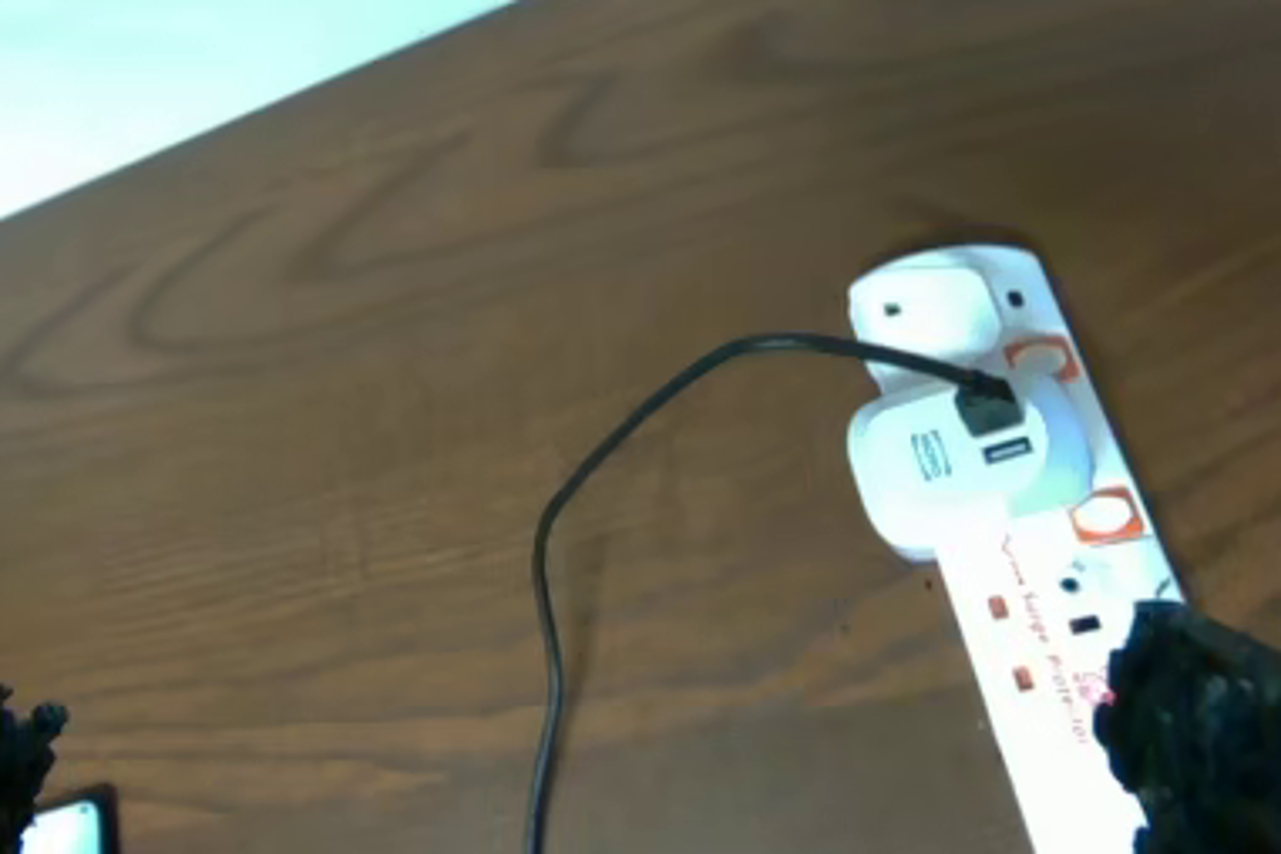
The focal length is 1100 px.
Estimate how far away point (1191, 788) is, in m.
0.08
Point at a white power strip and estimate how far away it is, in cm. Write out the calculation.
Location: (1030, 526)
Edge pixels: (954, 600), (1148, 517)
Apparent size = √((1148 - 954)² + (600 - 517)²) = 211 px
Real size ≈ 6.6 cm
Depth = focal length × real size / apparent size = 1100 × 6.6 / 211 = 34.4 cm
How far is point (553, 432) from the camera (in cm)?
45.4
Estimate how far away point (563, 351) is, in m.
0.47
